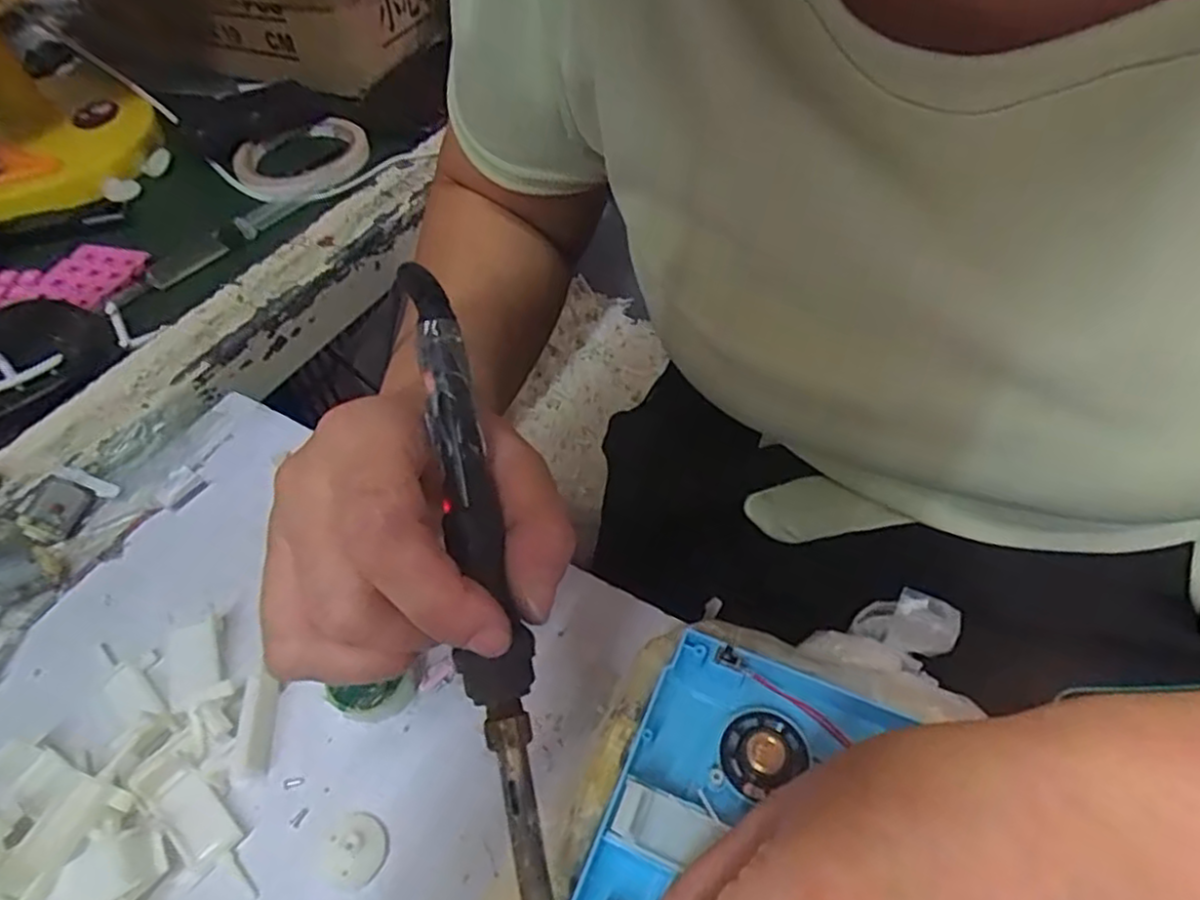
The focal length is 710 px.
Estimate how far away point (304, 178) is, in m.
0.518
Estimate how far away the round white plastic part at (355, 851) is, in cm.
25.0
